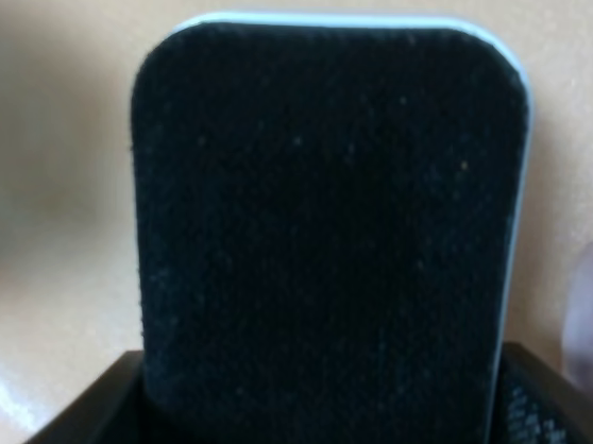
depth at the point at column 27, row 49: 6 in
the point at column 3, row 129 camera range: 6 in
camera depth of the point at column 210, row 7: 6 in
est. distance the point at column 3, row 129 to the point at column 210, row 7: 2 in
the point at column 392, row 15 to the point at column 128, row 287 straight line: 3 in
